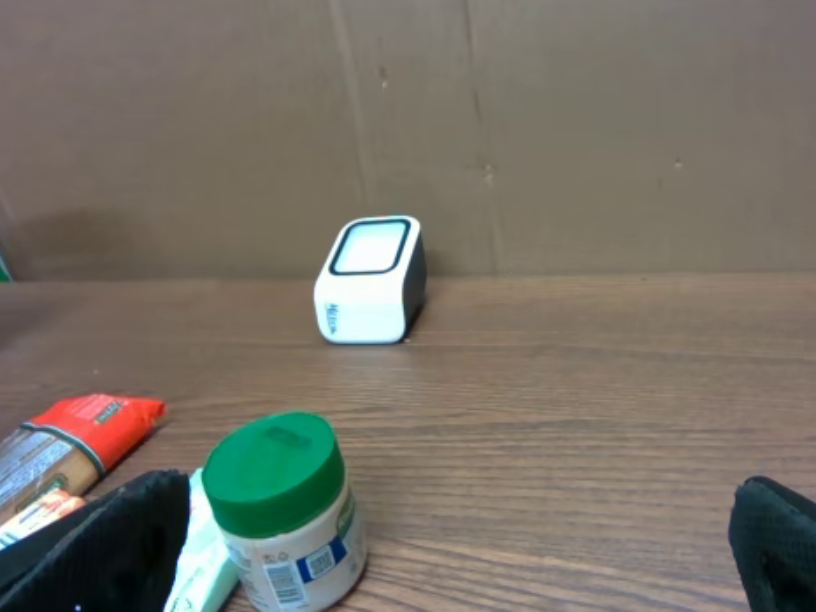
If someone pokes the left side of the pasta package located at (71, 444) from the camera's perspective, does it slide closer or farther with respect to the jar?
closer
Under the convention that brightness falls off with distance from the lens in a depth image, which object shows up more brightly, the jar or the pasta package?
the jar
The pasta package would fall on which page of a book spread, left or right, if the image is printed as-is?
left
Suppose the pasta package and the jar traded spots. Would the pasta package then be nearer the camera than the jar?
yes
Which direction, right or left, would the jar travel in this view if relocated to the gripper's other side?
right
